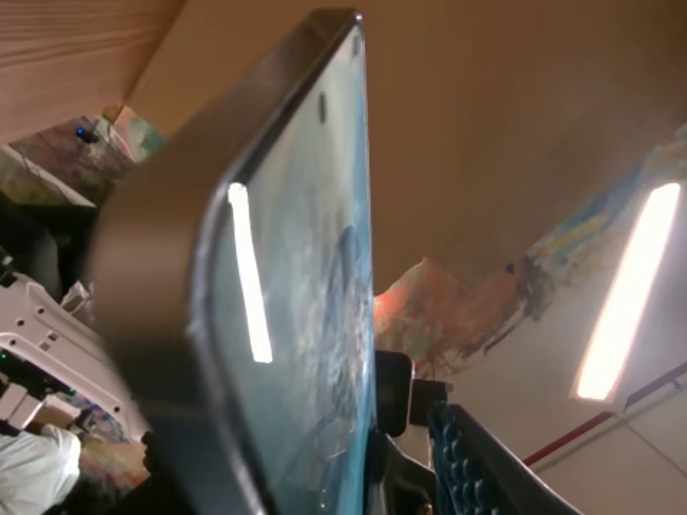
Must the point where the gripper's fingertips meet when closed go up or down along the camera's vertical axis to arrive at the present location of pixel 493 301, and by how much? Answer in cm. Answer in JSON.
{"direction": "down", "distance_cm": 21.5}

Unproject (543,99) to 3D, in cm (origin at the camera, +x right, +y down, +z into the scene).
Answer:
(33.7, -26.7, 77.2)

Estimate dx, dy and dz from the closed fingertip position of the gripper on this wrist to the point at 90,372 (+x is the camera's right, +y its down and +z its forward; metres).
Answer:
(-0.236, 0.073, 0.339)

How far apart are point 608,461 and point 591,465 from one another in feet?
0.274

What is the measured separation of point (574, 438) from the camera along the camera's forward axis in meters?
2.286

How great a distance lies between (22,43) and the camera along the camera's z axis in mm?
494

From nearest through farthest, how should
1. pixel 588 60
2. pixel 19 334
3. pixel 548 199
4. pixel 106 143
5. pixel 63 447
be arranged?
pixel 19 334 → pixel 588 60 → pixel 548 199 → pixel 63 447 → pixel 106 143

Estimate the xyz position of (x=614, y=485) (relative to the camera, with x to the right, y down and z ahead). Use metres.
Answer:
(1.305, 1.098, 2.174)

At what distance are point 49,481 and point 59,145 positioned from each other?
1447mm

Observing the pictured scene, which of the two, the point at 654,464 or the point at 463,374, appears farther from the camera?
the point at 463,374

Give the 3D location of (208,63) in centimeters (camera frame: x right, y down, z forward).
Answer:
(-24.3, -34.9, 83.8)

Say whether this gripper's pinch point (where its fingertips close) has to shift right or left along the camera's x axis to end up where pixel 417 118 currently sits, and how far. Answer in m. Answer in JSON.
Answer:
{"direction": "right", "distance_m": 0.129}

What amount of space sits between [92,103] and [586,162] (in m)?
0.847

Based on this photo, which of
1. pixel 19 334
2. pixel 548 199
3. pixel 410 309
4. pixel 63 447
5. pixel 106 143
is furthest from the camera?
pixel 410 309

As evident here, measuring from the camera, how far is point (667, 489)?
207.2cm

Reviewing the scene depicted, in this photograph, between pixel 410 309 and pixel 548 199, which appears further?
pixel 410 309

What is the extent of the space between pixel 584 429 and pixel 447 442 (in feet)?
8.544

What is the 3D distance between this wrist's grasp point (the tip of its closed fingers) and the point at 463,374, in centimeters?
284.5

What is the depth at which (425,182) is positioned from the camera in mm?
867

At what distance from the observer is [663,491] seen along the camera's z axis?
2080mm

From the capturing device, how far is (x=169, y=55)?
838mm

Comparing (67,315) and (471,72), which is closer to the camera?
(67,315)

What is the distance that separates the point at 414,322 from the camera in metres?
2.760

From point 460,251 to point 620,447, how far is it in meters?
1.902

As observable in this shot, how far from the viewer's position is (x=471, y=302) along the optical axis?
2.660 metres

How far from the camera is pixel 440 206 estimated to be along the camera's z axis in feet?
2.907

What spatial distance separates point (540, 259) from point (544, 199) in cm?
181.2
